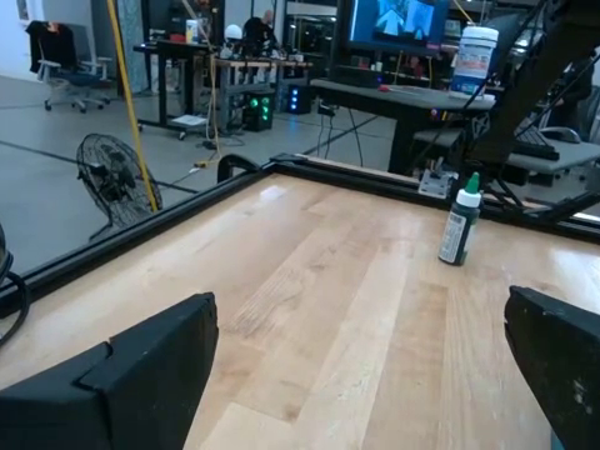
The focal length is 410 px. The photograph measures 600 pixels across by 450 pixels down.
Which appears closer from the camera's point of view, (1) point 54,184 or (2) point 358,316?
(2) point 358,316

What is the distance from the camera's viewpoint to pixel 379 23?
122.5 centimetres

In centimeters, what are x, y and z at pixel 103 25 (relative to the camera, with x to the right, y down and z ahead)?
(-226.7, -230.0, 477.5)

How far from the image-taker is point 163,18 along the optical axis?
404.5 centimetres

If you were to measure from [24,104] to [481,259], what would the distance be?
212.45 inches

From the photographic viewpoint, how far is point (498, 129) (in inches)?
23.30

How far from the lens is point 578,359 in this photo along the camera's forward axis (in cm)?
7.6

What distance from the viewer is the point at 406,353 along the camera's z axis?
350mm

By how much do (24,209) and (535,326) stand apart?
115.23 inches

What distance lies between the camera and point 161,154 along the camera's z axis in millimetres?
3545

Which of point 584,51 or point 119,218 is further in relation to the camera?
point 119,218

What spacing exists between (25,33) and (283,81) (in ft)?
9.768

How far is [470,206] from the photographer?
1.638ft

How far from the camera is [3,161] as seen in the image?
3.160m

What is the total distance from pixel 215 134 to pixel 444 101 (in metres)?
3.054

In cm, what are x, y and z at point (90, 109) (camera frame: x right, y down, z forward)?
(-241.5, -133.6, 479.3)

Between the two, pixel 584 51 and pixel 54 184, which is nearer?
pixel 584 51

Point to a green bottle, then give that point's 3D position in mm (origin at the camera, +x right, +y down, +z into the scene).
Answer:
(459, 225), at (204, 1, 508)
